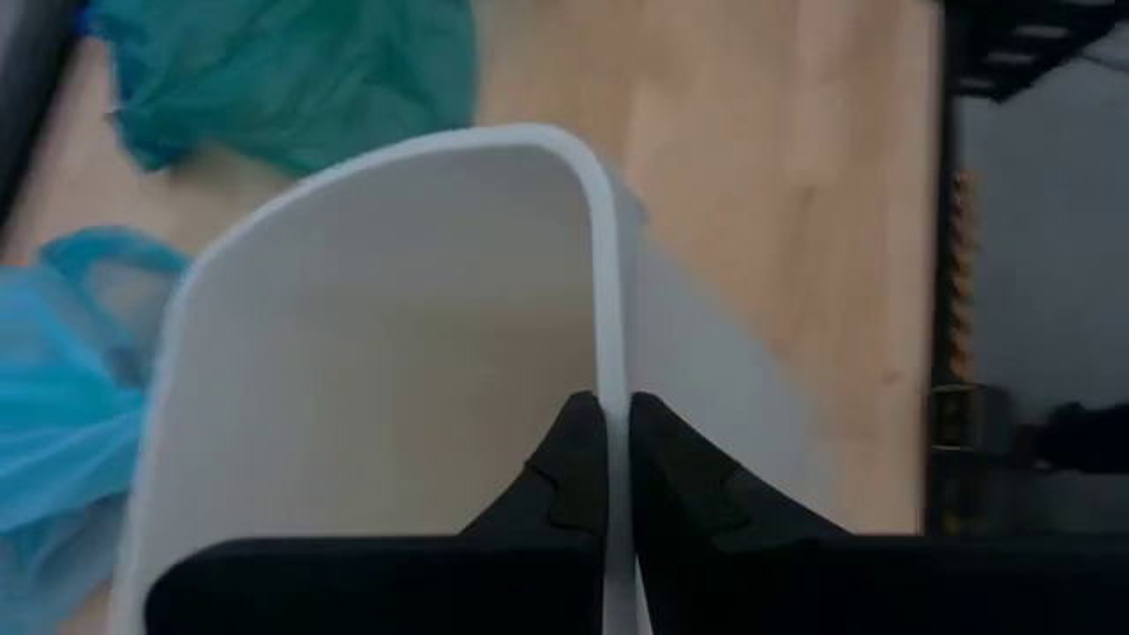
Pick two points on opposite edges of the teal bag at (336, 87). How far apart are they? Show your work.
Real size ~ 24.1 cm
Edge pixels: (119, 87), (475, 87)
Size in pixels = 475 - 119 = 356 px
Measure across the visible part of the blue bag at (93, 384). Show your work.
Real size ~ 23.4 cm
Edge pixels: (93, 228), (93, 590)
Size in pixels = 590 - 228 = 362 px
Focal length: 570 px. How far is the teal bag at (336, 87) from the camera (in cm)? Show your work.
Depth = focal length * real size / size in pixels = 570 * 24.1 / 356 = 38.6 cm
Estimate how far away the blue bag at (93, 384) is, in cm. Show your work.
Depth = focal length * real size / size in pixels = 570 * 23.4 / 362 = 36.8 cm
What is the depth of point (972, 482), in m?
0.368
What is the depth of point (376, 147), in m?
0.407
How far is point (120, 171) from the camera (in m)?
0.436
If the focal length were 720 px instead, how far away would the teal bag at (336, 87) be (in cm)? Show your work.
Depth = focal length * real size / size in pixels = 720 * 24.1 / 356 = 48.7 cm
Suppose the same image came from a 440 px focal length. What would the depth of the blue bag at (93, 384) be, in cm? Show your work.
Depth = focal length * real size / size in pixels = 440 * 23.4 / 362 = 28.4 cm
